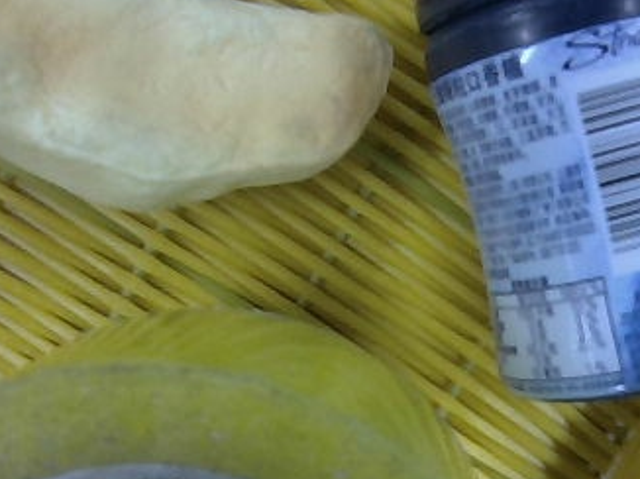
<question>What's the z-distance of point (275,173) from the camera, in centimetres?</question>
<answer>17 centimetres</answer>
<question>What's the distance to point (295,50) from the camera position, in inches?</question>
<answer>7 inches</answer>
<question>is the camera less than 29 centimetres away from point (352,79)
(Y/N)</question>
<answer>Y</answer>
